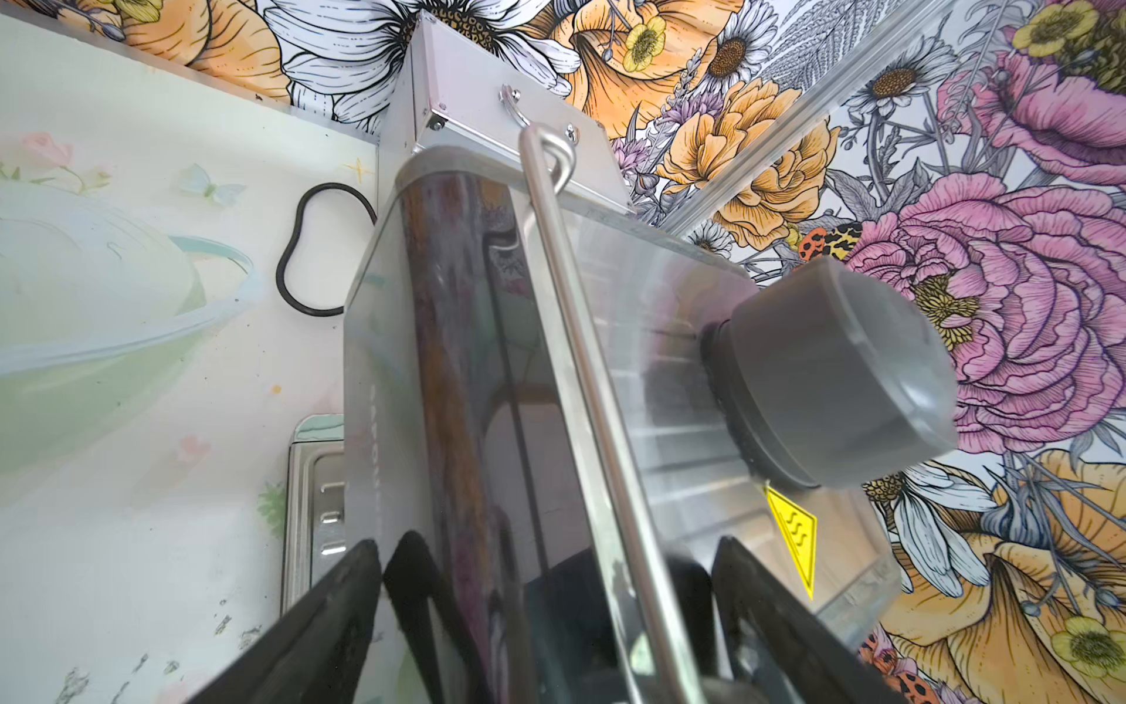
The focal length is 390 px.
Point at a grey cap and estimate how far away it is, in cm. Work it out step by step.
Location: (827, 358)
Opposite edges: (728, 415), (937, 333)
Size in the image = √((937 - 728)² + (415 - 333)²) = 225 px
Actual size ≈ 7.5 cm
Distance from the camera = focal length × actual size / size in the image = 390 × 7.5 / 225 = 13.0 cm
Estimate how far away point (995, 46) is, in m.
0.521
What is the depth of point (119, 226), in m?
0.294
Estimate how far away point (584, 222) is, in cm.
14.5
